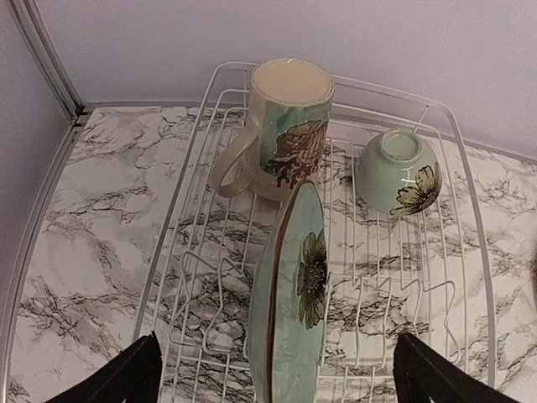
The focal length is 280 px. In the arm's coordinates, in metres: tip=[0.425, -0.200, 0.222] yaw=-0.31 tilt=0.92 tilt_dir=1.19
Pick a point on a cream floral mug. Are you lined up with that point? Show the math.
Cream floral mug: pixel (281, 126)
Spot straight below the gripper: (272, 352)
Gap right in the image ≈ 0.013 m
Gap up in the image ≈ 0.172 m
Image right, in the arm's axes = (cos(yaw), sin(yaw)) = (cos(-0.31), sin(-0.31)) = (0.952, -0.305)
Image up, in the arm's axes = (-sin(yaw), cos(yaw)) = (0.305, 0.952)
Move = gap right × image right + gap up × image up = 0.013 × (0.952, -0.305) + 0.172 × (0.305, 0.952) = (0.065, 0.160) m
Target = tip + move = (0.425, -0.200) + (0.065, 0.160) = (0.490, -0.040) m
Length of the move = √(0.065² + 0.160²) = 0.173 m
Lined up (within 0.02 m)? 0.173 ≥ 0.02, so no
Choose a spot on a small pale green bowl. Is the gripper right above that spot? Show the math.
Small pale green bowl: pixel (398, 172)
Spot straight below the gripper: (272, 352)
Gap right in the image ≈ 0.150 m
Gap up in the image ≈ 0.172 m
Image right, in the arm's axes = (cos(yaw), sin(yaw)) = (cos(-0.31), sin(-0.31)) = (0.952, -0.305)
Image up, in the arm's axes = (-sin(yaw), cos(yaw)) = (0.305, 0.952)
Move = gap right × image right + gap up × image up = 0.150 × (0.952, -0.305) + 0.172 × (0.305, 0.952) = (0.195, 0.118) m
Target = tip + move = (0.425, -0.200) + (0.195, 0.118) = (0.620, -0.082) m
Length of the move = √(0.195² + 0.118²) = 0.228 m
Lined up (within 0.02 m)? 0.228 ≥ 0.02, so no
